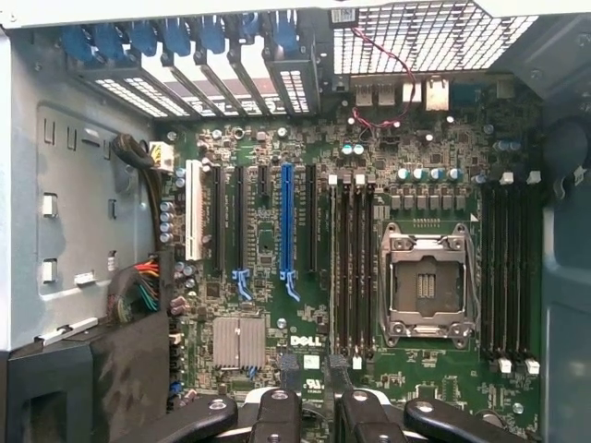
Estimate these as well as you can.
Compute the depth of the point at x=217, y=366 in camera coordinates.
about 32.0cm
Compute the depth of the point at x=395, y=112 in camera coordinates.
about 30.6cm
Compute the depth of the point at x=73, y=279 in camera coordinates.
about 23.2cm
